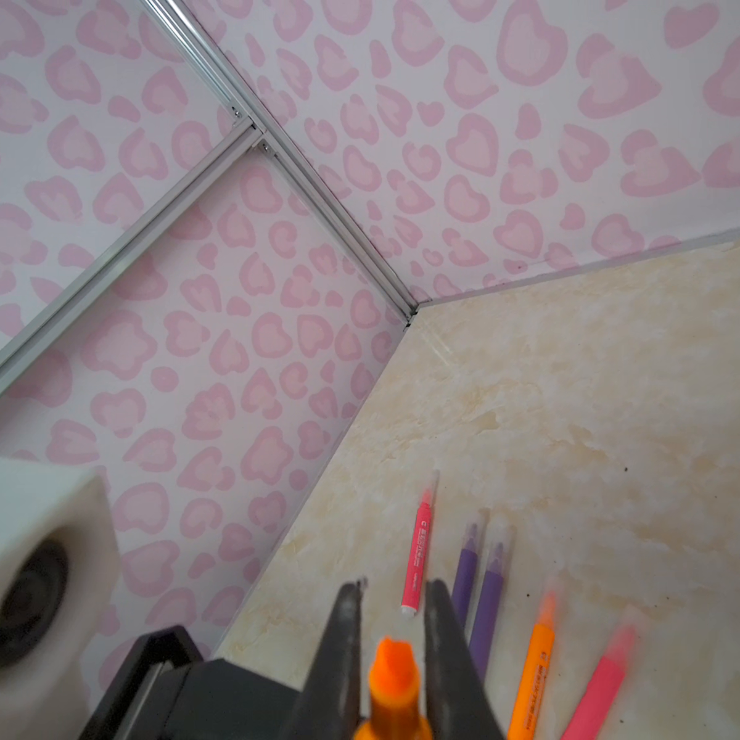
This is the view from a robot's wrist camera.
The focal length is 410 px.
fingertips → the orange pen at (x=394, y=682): 3.0 centimeters
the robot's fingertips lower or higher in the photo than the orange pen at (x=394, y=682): higher
